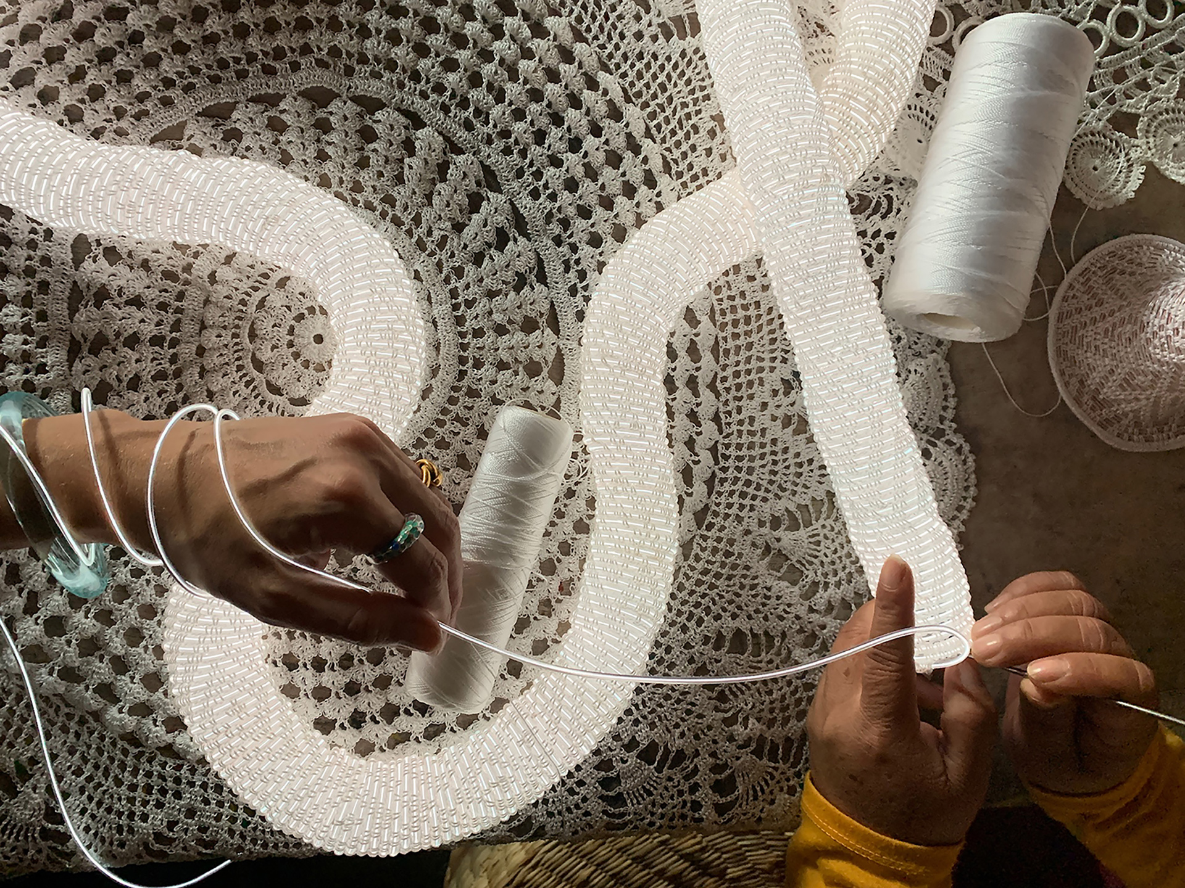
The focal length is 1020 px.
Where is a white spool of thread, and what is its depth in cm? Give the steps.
Pixel: (991, 179)
Opposite edges: (941, 335), (1043, 15)
Size in pixels = √((1043 − 941)² + (335 − 15)²) = 336 px
Real size ≈ 15.5 cm
Distance from the camera = focal length × real size / size in pixels = 1020 × 15.5 / 336 = 47.1 cm
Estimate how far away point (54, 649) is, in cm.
50.0
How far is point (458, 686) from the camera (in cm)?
46.4
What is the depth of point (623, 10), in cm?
51.4
